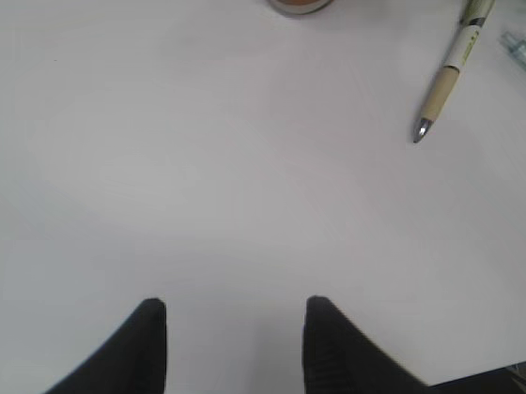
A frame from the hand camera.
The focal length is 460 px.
Which way should I jog the tool to line it up with the beige pen at (426, 119), left or right? Tell me briefly. -> The beige pen at (426, 119)? right.
How far does the camera sit from the beige pen at (426, 119) (metres)? Tell me briefly. -> I'd estimate 0.303 meters.
Up or down, and how much, to bring the fingers in line with the beige pen at (426, 119) in the wrist camera picture (metres)? Tell me briefly. -> Estimate: 0.019 meters up.
